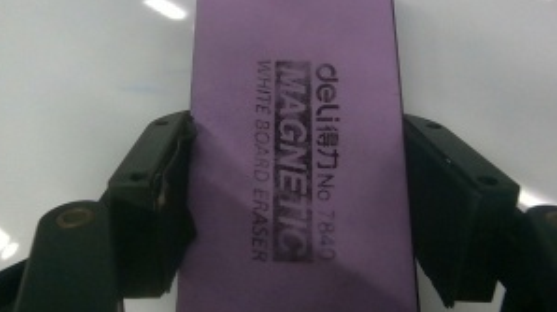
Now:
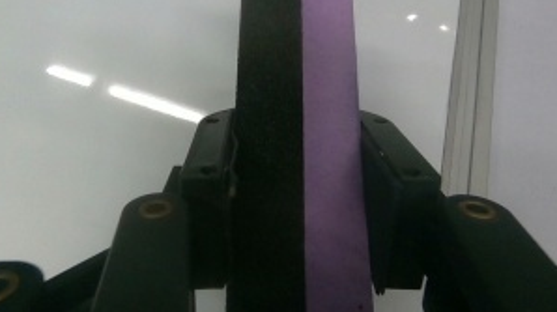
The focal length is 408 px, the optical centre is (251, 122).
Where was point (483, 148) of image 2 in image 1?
out of view
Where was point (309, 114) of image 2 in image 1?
moved
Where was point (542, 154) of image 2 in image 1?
out of view
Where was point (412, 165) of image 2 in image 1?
on the gripper
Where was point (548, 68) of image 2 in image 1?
out of view
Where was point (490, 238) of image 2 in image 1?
on the gripper
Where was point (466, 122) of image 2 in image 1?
out of view
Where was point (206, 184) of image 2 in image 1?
on the gripper
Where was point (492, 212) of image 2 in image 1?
on the gripper
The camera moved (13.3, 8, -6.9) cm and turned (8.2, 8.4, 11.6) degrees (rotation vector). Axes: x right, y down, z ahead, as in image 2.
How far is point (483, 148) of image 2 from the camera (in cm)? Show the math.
Same point in image 1: out of view, so can't triangulate
Depth by eye ≈ 16.5 cm
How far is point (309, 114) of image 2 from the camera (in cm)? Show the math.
Same point in image 1: it moved, so can't triangulate
Depth by eye ≈ 9.1 cm
